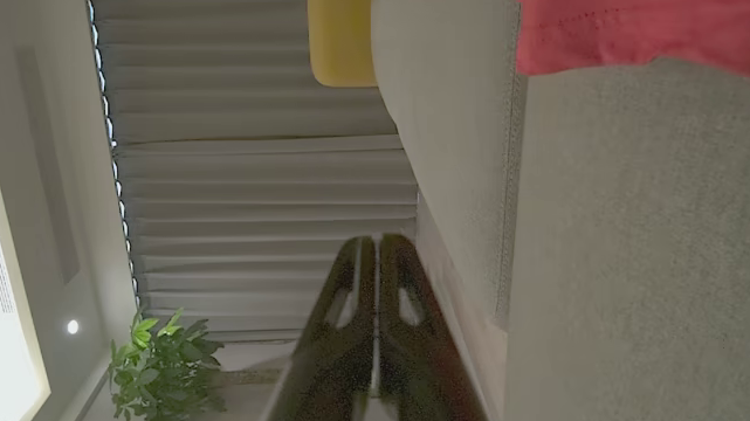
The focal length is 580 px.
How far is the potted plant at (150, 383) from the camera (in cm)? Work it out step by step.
True size ≈ 61.6 cm
Endpoints: (110, 386), (214, 380)
Apparent size = sqrt((214 - 110)^2 + (386 - 380)^2) = 104 px
Depth = focal length * true size / apparent size = 580 * 61.6 / 104 = 343.5 cm
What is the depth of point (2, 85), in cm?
315.5
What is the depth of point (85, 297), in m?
4.13
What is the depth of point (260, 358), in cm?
417.0
